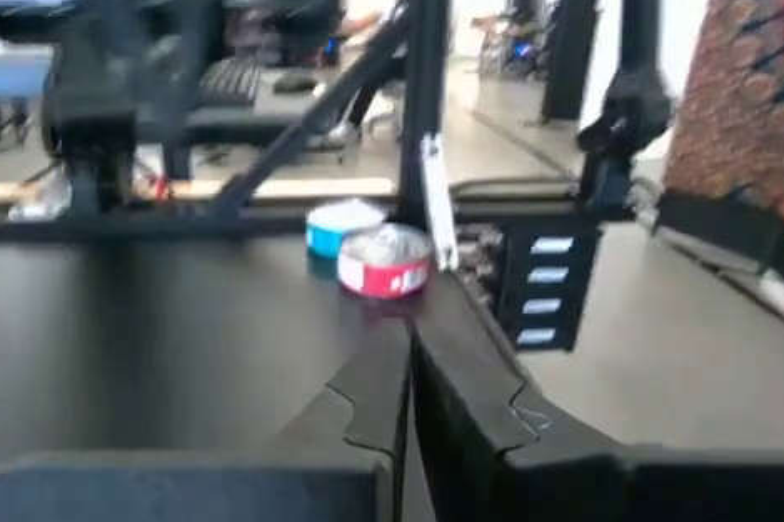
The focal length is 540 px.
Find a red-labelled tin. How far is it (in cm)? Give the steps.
Location: (386, 254)
Endpoints: (337, 261), (431, 261)
Span in the image = 431 - 337 = 94 px
True span ≈ 8.4 cm
Distance from the camera = focal length * true span / span in the image = 540 * 8.4 / 94 = 48.3 cm
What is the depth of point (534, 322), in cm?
68.5
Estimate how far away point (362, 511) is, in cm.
3.5
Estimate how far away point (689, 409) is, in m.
1.56
